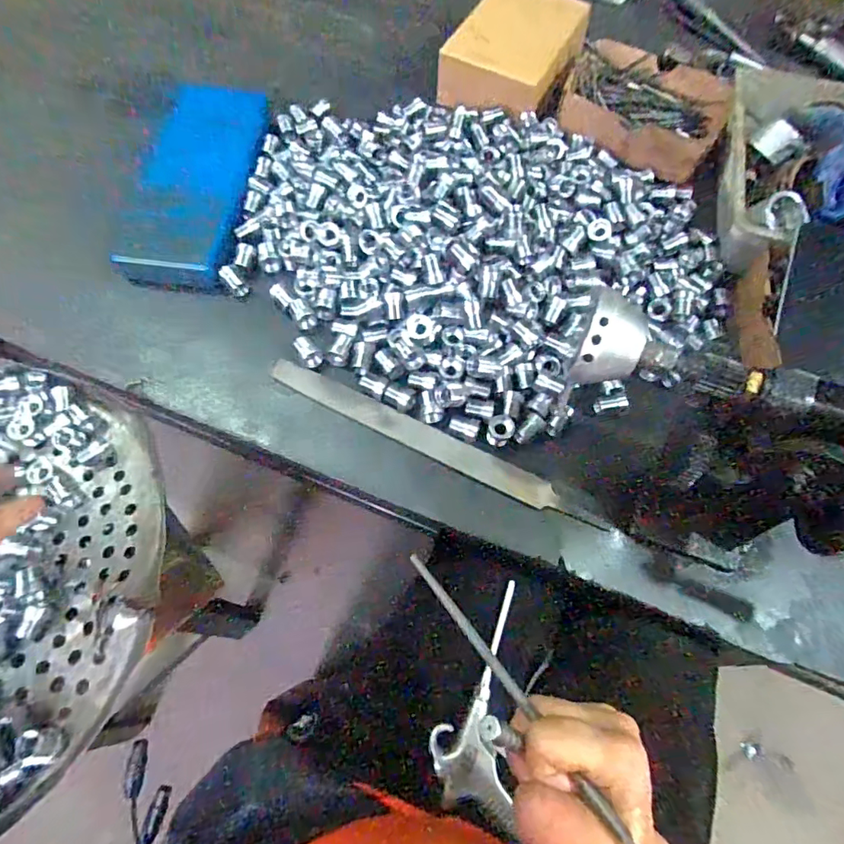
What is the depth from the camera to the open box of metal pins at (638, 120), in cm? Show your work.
Edges: (567, 79), (718, 138)
Physical span across the view ≈ 18.0 cm
Apparent span = √((718 − 567)² + (138 − 79)²) = 162 px
Focal length ≈ 510 px
Distance from the camera = focal length × physical span ÷ apparent span = 510 × 18.0 ÷ 162 = 56.7 cm
